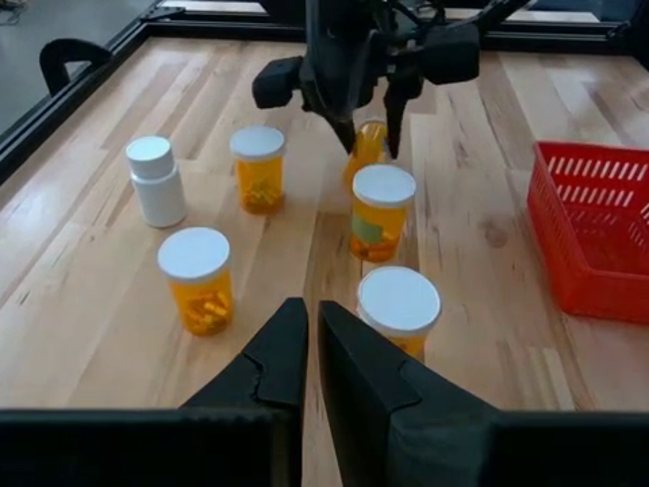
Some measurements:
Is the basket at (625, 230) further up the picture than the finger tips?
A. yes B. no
A

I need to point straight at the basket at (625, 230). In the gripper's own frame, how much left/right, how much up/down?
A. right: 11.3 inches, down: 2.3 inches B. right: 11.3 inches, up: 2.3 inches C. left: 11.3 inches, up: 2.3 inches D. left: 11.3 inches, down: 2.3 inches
A

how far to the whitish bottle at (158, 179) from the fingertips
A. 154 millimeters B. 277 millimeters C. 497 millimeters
B

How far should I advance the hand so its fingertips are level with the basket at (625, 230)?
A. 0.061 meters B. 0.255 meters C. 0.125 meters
B

